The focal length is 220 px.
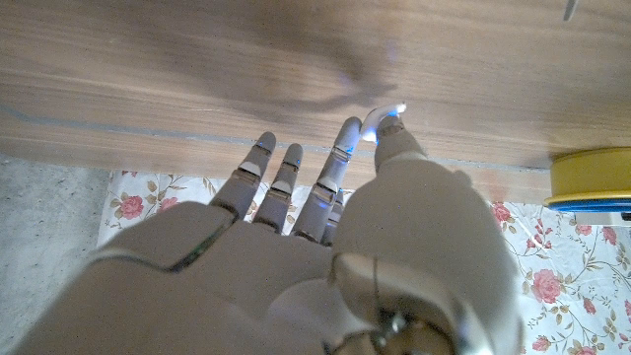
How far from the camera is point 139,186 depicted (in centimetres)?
48.3

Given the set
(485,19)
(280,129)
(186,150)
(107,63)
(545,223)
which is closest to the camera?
(485,19)

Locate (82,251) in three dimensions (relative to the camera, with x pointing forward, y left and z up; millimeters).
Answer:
(536, 580, -151)

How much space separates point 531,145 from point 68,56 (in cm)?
38.0

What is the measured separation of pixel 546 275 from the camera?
1.894 feet

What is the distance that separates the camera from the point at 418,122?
190 mm

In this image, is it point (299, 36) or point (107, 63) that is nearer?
point (299, 36)

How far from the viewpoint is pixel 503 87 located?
0.453ft

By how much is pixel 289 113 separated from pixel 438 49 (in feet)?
0.37

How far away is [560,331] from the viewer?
55.7 centimetres

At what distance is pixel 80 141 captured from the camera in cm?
28.7

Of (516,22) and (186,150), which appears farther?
(186,150)

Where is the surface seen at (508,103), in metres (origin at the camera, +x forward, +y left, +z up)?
(0.154, -0.132, 0.053)

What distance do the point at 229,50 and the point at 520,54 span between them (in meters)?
0.15

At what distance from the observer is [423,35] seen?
0.10m

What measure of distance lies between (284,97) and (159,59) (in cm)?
7.7

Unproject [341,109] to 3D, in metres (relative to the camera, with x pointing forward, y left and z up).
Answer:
(0.175, -0.018, 0.056)

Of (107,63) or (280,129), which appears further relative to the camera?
(280,129)

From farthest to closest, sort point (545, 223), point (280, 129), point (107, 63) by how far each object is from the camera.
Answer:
point (545, 223) > point (280, 129) > point (107, 63)

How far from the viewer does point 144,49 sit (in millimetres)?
123

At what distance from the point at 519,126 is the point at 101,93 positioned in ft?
1.12

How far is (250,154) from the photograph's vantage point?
0.478 ft

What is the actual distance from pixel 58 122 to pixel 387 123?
1.100ft
